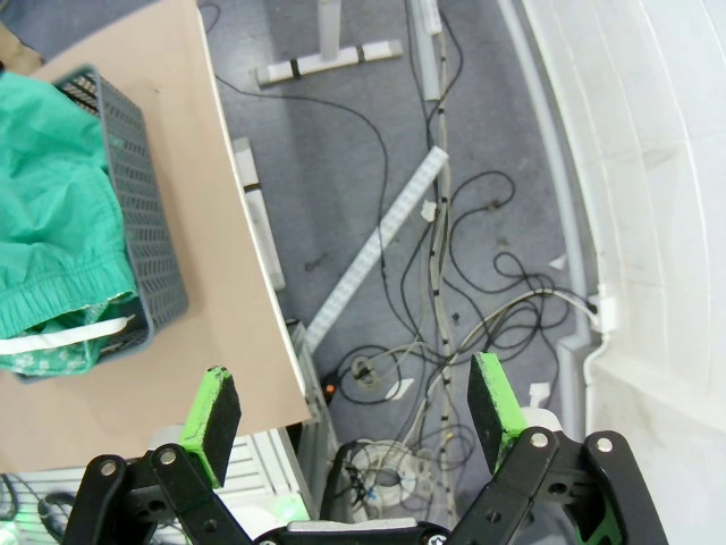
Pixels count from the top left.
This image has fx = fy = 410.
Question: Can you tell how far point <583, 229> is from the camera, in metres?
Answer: 1.354

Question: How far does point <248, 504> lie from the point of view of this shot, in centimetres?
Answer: 64.9

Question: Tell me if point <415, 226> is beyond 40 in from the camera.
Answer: Yes.

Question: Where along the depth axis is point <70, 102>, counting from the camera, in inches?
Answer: 12.6

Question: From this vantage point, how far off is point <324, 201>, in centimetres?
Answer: 134.7

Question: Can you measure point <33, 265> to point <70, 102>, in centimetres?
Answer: 19.5

